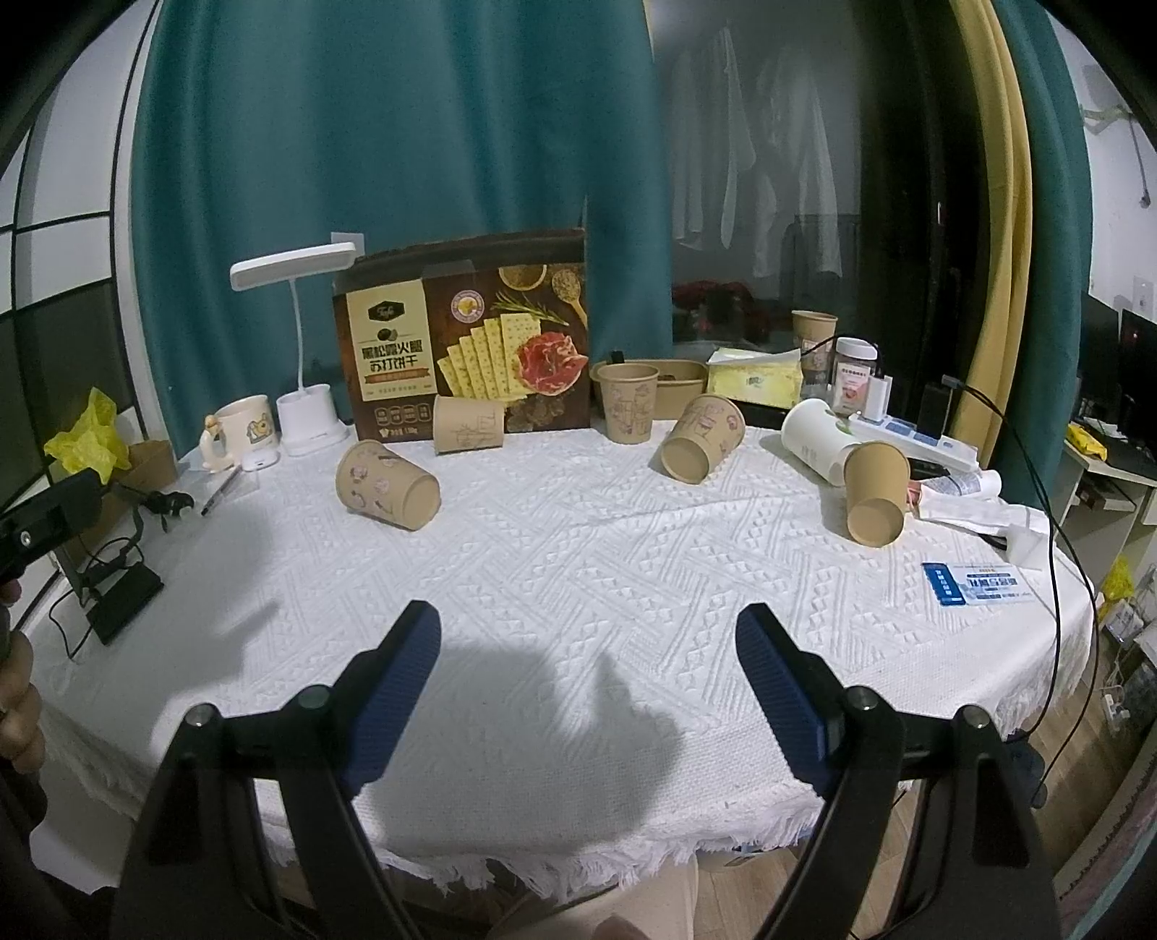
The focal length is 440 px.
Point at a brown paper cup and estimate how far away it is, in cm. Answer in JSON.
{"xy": [380, 484], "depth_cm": 36.1}
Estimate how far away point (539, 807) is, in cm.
17.3
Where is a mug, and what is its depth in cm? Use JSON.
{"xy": [243, 422], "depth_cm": 50.3}
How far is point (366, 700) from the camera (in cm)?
7.0
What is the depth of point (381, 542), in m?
0.368
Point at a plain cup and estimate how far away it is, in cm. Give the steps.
Position in the image: (628, 386)
Endpoints: (602, 403), (655, 403)
Apparent span = 655 - 602 = 53 px
Actual span: about 6.1 cm
Distance = focal length * actual span / apparent span = 440 * 6.1 / 53 = 50.6 cm
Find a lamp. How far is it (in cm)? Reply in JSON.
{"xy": [307, 416], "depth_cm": 56.1}
